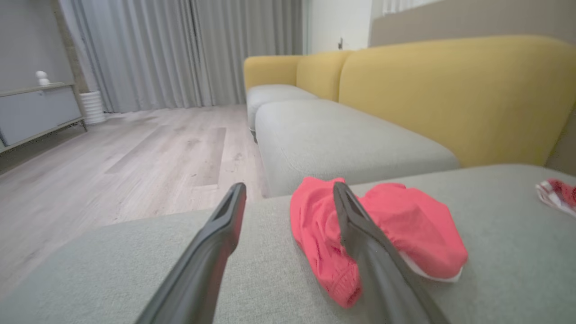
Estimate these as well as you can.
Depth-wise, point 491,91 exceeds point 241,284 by 37 cm.
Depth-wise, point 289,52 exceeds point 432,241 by 310 cm.
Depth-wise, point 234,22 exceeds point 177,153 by 137 cm.
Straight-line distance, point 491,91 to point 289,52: 319 cm.
